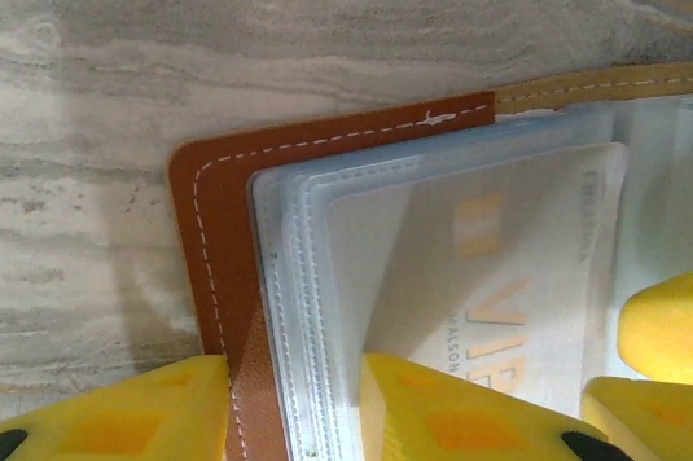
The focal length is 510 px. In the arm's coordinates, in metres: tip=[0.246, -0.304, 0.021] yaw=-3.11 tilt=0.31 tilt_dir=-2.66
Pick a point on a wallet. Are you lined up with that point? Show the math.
Wallet: at (469, 236)
Where the gripper would land: (292, 382)
Gap right in the picture ≈ 0.031 m
Gap up in the picture ≈ 0.027 m
Picture right, in the arm's axes = (cos(yaw), sin(yaw)) = (cos(-3.11), sin(-3.11)) = (-1.000, -0.032)
Picture up, in the arm's axes = (-sin(yaw), cos(yaw)) = (0.032, -1.000)
Move = gap right × picture right + gap up × picture up = 0.031 × (-1.000, -0.032) + 0.027 × (0.032, -1.000) = (-0.030, -0.028) m
Target = tip + move = (0.246, -0.304) + (-0.030, -0.028) = (0.216, -0.332) m
Length of the move = √((-0.030)² + (-0.028)²) = 0.041 m
Lined up (within 0.02 m)? 0.041 ≥ 0.02, so no
